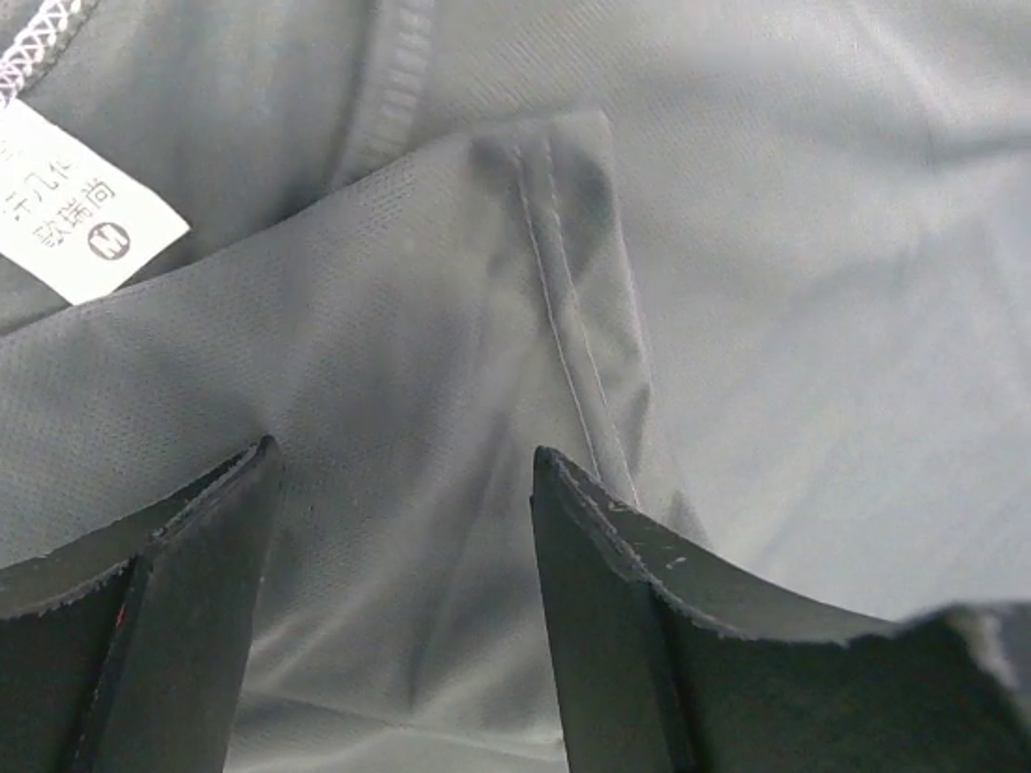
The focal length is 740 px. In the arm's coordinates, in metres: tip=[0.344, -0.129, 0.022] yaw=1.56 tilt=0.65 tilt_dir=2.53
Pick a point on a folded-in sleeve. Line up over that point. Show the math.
Folded-in sleeve: at (451, 296)
Where the gripper would land: (383, 441)
Gap right in the picture ≈ 0.016 m
Gap up in the picture ≈ 0.031 m
Picture right, in the arm's axes = (cos(yaw), sin(yaw)) = (cos(1.56), sin(1.56)) = (0.011, 1.000)
Picture up, in the arm's axes = (-sin(yaw), cos(yaw)) = (-1.000, 0.011)
Move = gap right × picture right + gap up × picture up = 0.016 × (0.011, 1.000) + 0.031 × (-1.000, 0.011) = (-0.031, 0.016) m
New position = tip + move = (0.344, -0.129) + (-0.031, 0.016) = (0.313, -0.113) m
Length of the move = √((-0.031)² + 0.016²) = 0.035 m
Already lined up (within 0.02 m)? 0.035 ≥ 0.02, so no
